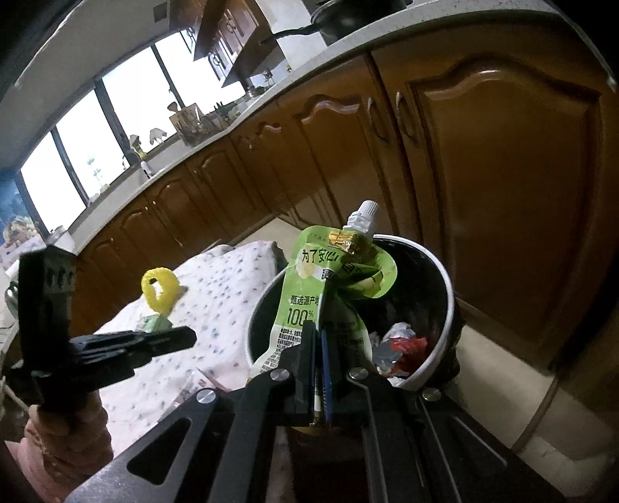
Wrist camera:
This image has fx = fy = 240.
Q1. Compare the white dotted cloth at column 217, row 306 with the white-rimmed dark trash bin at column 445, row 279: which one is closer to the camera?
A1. white-rimmed dark trash bin

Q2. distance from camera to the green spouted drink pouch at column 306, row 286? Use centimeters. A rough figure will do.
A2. 14

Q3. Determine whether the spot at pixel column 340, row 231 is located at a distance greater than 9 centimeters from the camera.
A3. yep

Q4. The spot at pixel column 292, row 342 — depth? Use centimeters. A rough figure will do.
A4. 13

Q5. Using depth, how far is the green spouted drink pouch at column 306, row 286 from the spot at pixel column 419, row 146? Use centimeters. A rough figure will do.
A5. 40

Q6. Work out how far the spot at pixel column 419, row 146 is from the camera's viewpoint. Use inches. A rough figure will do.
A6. 15

